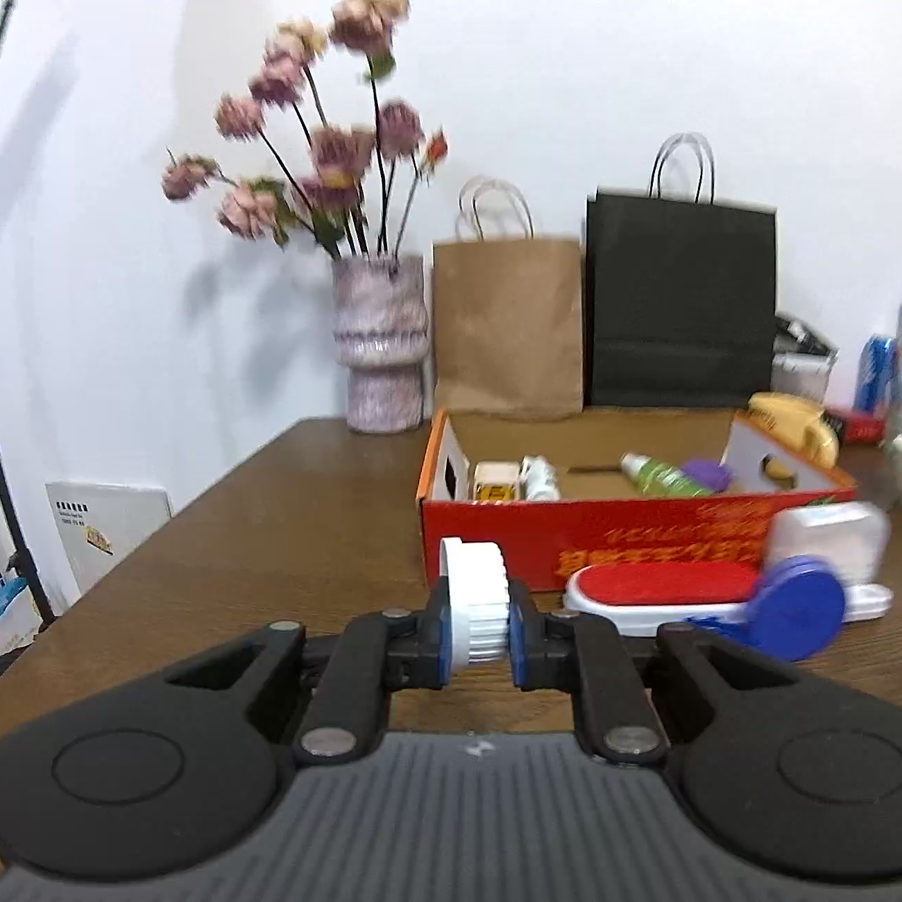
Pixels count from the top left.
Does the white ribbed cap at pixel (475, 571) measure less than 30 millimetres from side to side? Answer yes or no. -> Yes
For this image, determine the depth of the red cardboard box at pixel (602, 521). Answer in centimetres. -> 31.7 centimetres
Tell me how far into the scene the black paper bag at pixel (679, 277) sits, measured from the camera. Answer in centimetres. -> 59.1 centimetres
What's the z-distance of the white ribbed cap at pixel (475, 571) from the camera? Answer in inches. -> 5.5 inches
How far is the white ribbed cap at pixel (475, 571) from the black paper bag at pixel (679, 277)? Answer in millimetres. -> 579 millimetres
